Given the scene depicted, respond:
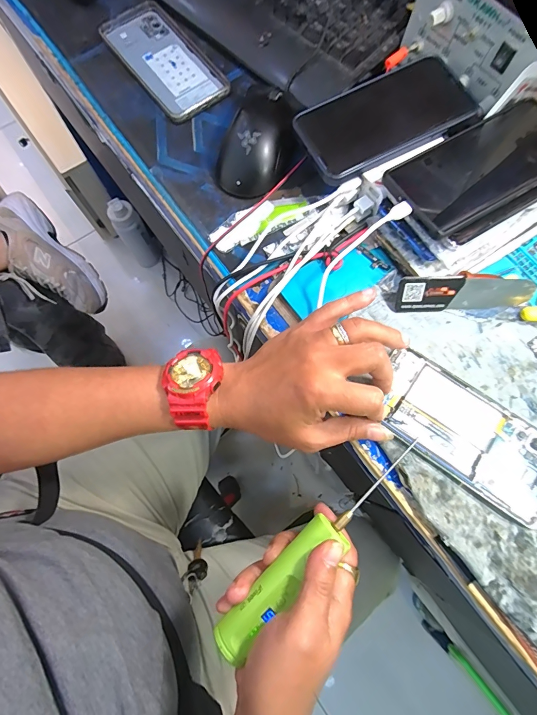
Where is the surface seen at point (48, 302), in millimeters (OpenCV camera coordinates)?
(-454, -114, 745)

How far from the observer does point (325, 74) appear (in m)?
0.383

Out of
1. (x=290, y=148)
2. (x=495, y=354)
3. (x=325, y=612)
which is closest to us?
(x=325, y=612)

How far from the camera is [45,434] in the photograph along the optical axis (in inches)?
11.44

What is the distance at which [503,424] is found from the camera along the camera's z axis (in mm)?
294

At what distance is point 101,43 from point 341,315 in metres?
0.448

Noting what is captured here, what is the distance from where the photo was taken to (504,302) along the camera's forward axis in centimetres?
32.6

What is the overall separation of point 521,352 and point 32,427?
16.43 inches

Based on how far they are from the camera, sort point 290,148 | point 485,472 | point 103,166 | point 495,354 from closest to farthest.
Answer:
1. point 485,472
2. point 495,354
3. point 290,148
4. point 103,166

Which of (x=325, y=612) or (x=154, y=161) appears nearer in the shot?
(x=325, y=612)

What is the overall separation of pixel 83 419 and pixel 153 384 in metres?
0.061

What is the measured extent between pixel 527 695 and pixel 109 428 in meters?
0.585

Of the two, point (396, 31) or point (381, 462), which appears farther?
point (396, 31)

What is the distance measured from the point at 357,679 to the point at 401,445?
134.2 cm

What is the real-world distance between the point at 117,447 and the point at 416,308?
1.297 feet

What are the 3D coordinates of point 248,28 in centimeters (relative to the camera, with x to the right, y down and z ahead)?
(-2.3, -36.8, 40.3)

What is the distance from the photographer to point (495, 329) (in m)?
0.325

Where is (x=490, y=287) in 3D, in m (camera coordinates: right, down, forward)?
(0.195, -0.062, 0.318)

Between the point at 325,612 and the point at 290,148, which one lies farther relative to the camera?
the point at 290,148

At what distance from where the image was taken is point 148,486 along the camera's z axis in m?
0.496

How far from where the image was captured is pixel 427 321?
328 mm

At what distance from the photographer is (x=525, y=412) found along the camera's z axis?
0.997ft

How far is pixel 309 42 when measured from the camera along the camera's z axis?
38.6 centimetres
